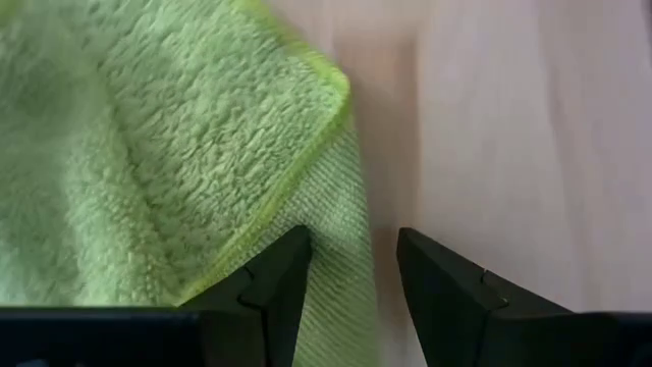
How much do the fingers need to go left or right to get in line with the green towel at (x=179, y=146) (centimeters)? 5.6 centimeters left.
